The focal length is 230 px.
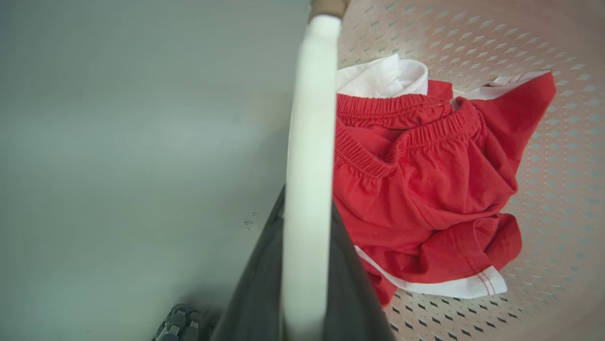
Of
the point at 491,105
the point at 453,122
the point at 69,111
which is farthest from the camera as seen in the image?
the point at 69,111

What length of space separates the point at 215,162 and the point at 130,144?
0.114 metres

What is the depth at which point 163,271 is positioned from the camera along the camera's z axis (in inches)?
12.76

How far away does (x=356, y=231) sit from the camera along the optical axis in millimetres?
173

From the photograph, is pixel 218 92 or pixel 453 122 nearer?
pixel 453 122

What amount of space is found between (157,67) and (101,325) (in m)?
0.372

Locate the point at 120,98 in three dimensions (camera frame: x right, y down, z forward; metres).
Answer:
(-0.249, -0.114, 0.301)

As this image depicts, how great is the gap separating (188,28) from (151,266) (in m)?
0.341

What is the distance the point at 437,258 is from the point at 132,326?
408 millimetres

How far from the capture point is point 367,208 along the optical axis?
16.1 cm

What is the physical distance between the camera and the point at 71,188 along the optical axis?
0.290 m

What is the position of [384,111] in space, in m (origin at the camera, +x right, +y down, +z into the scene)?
(0.056, -0.049, 0.156)

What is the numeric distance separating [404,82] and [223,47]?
0.279 metres

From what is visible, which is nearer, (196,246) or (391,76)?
(391,76)

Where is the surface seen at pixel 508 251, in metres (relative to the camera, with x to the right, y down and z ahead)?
(0.167, 0.057, 0.180)

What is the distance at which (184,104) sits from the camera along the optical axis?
0.323 m

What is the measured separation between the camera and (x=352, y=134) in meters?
0.158

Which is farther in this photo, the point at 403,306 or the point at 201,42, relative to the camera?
the point at 201,42

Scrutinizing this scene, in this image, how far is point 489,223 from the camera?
17.5 cm

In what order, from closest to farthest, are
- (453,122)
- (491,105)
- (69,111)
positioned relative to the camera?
(453,122) < (491,105) < (69,111)

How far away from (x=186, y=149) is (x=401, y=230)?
297 millimetres

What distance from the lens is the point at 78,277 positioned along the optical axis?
293 millimetres

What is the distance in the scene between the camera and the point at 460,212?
0.537ft
